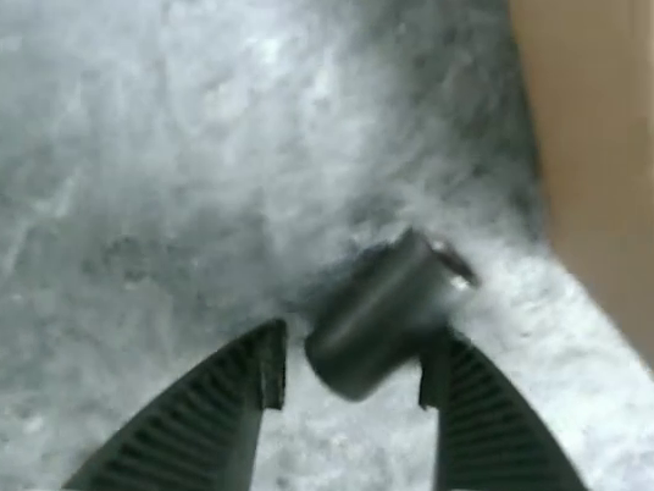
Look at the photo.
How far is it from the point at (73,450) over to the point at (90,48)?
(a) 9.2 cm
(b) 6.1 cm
(a)
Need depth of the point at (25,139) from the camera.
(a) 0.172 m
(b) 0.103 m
(b)
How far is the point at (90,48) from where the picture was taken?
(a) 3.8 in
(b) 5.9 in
(a)
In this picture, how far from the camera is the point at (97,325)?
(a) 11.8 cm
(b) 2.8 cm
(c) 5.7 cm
(a)
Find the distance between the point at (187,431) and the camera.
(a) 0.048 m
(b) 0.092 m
(b)
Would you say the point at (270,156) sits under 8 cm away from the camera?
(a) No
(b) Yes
(a)
